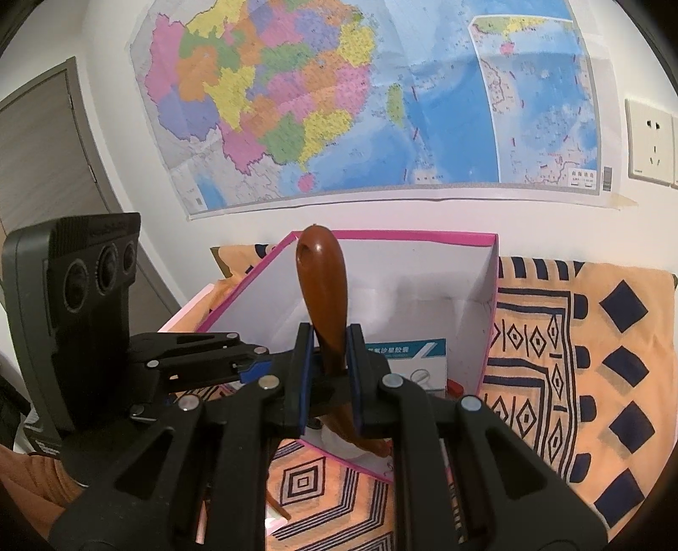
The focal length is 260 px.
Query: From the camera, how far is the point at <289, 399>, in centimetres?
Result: 7.2 centimetres
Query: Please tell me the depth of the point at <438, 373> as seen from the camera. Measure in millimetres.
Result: 213 millimetres
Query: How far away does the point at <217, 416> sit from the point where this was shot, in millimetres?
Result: 65 millimetres
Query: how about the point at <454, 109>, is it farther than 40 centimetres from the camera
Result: No
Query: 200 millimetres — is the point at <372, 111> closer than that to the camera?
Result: No
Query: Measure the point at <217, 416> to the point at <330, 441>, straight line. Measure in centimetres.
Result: 20.5 centimetres
